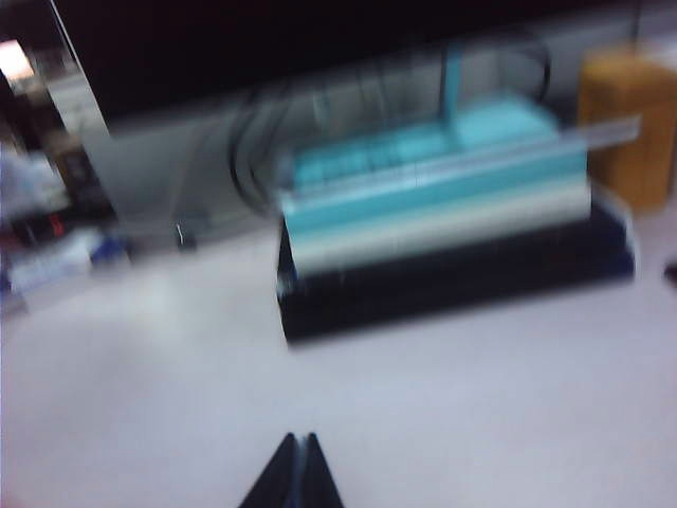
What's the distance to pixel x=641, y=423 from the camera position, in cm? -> 28.2 centimeters.
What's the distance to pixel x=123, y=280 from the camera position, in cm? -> 57.7 centimeters.
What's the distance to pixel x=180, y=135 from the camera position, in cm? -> 58.9 centimeters.
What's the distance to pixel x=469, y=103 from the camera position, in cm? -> 55.7 centimeters.
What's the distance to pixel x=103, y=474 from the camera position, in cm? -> 33.2 centimeters.
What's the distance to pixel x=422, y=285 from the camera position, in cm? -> 39.8 centimeters.
